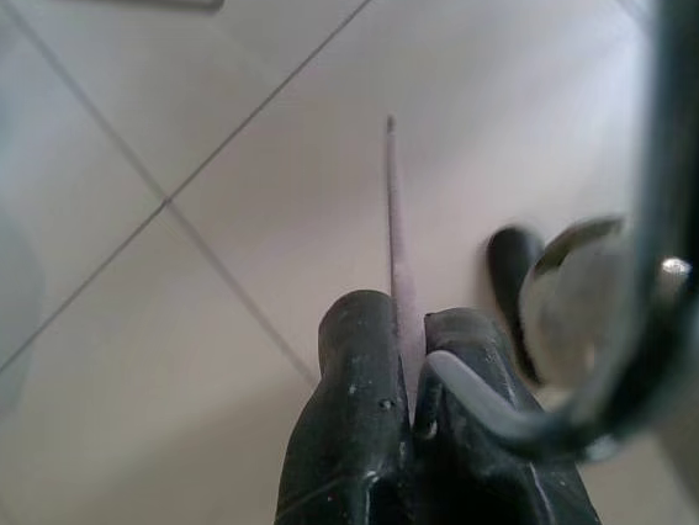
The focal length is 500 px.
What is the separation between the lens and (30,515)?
848mm

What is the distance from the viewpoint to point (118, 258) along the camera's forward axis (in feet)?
2.35

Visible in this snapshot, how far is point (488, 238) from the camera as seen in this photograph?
56.6 centimetres

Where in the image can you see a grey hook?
[506, 418]

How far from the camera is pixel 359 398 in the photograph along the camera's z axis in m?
0.06

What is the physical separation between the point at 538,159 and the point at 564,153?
1.07 inches

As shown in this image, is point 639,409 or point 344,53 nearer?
point 639,409

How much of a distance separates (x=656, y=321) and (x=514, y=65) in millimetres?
502

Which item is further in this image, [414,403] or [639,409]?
[639,409]

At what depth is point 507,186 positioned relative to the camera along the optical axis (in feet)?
1.83

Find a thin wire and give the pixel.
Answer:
(395, 213)

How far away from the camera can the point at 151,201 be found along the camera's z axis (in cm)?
67.9

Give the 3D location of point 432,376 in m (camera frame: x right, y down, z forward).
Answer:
(0.012, 0.017, 0.072)

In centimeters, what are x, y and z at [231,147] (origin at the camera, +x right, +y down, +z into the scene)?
(-14.7, -14.4, 63.3)

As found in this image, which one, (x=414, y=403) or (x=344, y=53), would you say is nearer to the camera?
(x=414, y=403)

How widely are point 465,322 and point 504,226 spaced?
1.645 ft

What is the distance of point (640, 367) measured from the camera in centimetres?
13.0

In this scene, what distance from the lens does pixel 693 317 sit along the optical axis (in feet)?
0.37

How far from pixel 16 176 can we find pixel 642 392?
2.900ft
